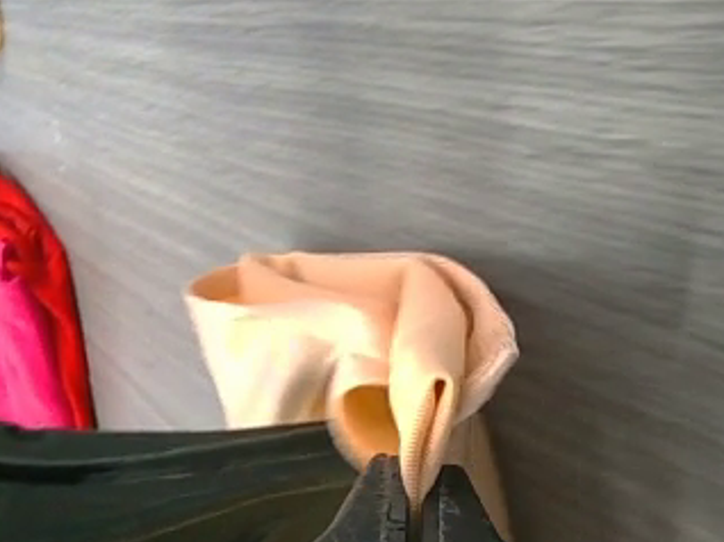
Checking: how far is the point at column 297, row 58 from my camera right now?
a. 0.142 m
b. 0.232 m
b

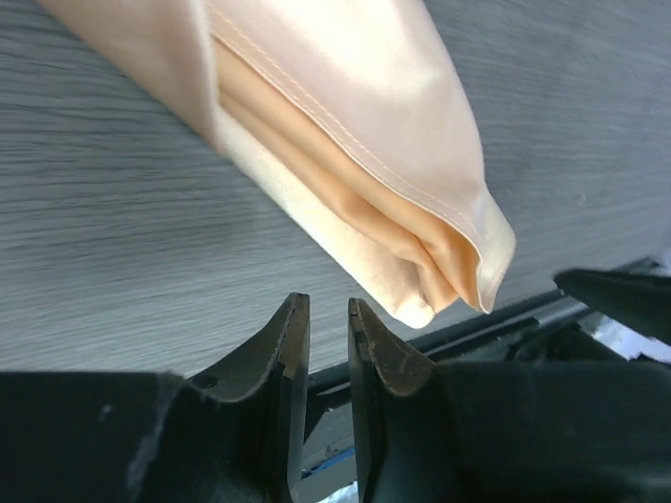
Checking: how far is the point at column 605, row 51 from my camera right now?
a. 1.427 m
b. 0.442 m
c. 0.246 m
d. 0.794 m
c

